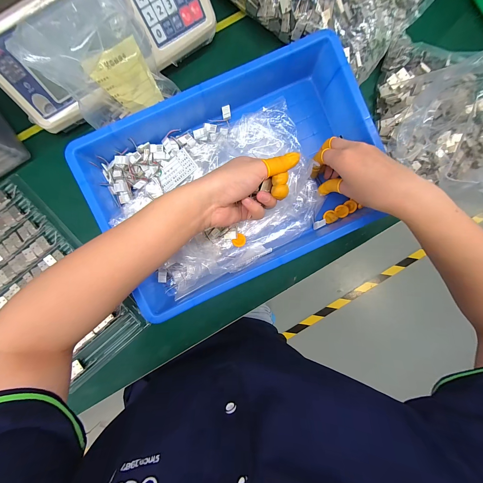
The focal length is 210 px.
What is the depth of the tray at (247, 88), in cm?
28.7
